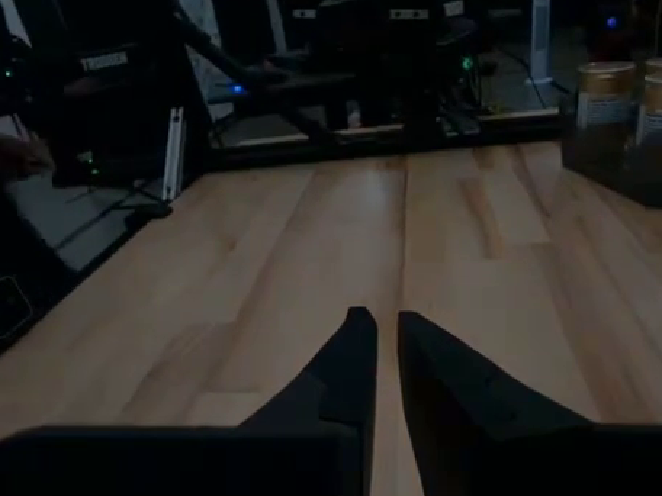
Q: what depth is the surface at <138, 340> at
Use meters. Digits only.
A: 0.386
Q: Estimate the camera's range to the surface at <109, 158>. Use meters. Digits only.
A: 0.830
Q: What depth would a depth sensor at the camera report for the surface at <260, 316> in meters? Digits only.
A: 0.387
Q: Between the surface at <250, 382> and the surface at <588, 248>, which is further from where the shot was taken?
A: surface at <588, 248>
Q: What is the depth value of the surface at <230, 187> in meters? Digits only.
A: 0.707
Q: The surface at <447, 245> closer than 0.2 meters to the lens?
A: No
